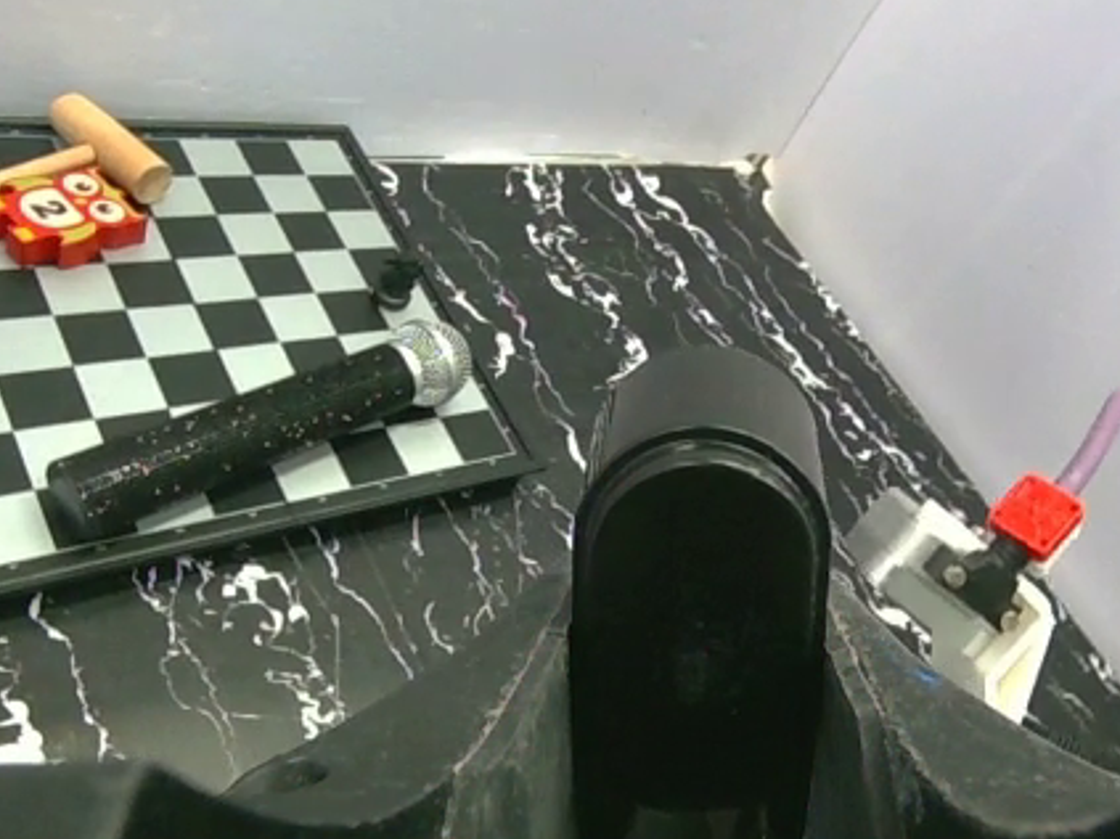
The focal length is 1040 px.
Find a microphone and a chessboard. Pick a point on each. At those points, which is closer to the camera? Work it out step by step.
Microphone: at (104, 488), depth ~ 46.7 cm
Chessboard: at (17, 363), depth ~ 51.8 cm
Comparison: 46.7 < 51.8
Closer: microphone
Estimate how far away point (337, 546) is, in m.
0.565
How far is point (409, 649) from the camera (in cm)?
54.9
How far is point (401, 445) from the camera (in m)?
0.600
